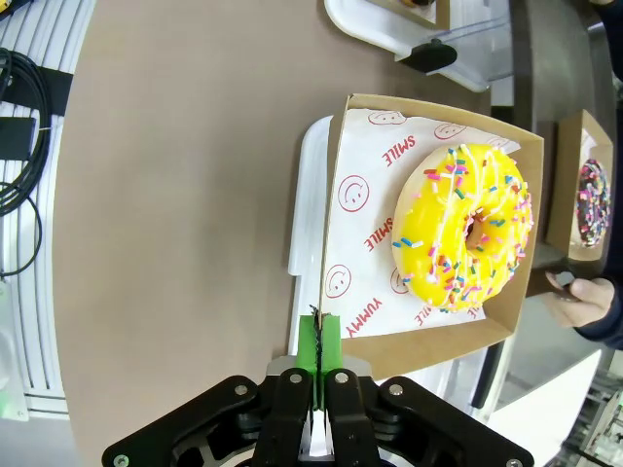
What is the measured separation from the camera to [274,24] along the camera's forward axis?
346mm

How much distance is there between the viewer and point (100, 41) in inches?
10.59

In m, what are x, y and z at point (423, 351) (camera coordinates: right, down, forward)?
(0.066, 0.065, 0.195)

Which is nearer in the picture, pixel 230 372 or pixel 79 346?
pixel 79 346

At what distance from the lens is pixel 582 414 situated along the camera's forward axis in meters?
3.412

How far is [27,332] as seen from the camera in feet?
1.281

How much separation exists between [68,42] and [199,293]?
0.403 meters

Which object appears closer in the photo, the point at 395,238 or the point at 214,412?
the point at 214,412

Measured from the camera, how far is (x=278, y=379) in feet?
0.355

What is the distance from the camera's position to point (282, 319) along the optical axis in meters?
0.413

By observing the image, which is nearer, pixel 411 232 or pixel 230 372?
pixel 411 232

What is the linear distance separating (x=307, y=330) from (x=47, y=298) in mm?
463

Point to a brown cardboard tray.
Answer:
(506, 330)

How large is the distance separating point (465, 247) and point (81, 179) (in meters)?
0.334

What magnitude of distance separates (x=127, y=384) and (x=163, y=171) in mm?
240

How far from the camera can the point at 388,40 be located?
384 millimetres

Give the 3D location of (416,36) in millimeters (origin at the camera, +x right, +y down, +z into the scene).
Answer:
(144, -284, 416)

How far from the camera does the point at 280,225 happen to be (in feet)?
1.288

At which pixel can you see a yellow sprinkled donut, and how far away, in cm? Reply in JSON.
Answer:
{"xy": [466, 227], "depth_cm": 17.3}
